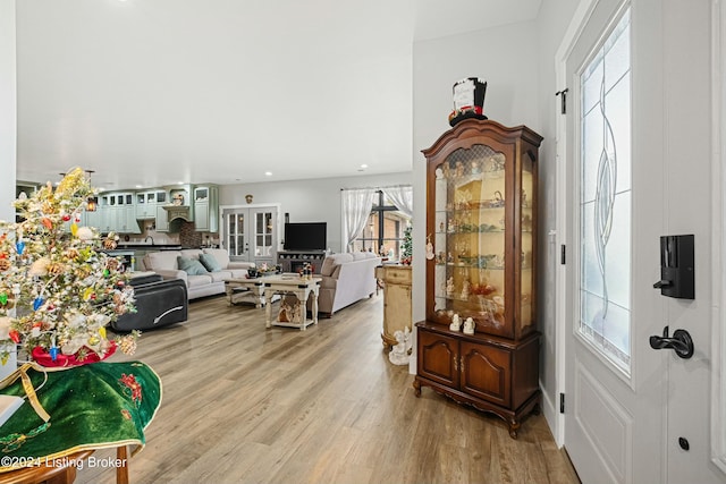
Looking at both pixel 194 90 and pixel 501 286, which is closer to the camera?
pixel 501 286

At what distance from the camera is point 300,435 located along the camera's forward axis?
6.63ft

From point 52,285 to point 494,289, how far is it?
2.18 meters

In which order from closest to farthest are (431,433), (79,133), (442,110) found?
(431,433), (442,110), (79,133)

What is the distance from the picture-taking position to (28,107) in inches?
155

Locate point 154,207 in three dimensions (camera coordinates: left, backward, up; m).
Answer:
(6.04, -9.85, 0.99)

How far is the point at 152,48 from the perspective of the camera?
278cm

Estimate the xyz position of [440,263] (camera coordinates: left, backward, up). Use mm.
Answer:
(-578, -2527, -160)

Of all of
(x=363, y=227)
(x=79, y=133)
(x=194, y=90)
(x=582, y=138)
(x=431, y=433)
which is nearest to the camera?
(x=582, y=138)

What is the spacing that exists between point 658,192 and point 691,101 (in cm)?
26

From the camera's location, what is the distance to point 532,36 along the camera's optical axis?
2508 millimetres

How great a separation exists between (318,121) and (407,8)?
2.40 m

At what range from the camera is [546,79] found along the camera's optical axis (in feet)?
7.36

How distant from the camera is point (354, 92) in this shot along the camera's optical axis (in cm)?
367

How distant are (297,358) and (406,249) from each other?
184cm

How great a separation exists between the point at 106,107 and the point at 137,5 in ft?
7.55

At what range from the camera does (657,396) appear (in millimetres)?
1003

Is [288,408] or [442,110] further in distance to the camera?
[442,110]

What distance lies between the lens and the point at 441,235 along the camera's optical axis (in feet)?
8.22

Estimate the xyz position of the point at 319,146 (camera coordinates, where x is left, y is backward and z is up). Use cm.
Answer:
(75, -584, 164)

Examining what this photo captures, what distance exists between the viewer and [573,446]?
1.72 m

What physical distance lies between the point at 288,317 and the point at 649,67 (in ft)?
13.9

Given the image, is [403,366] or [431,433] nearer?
[431,433]
